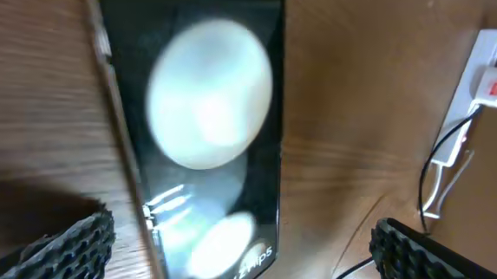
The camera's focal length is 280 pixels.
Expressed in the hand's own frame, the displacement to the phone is 0.018 metres left, 0.062 metres up and 0.025 metres forward.
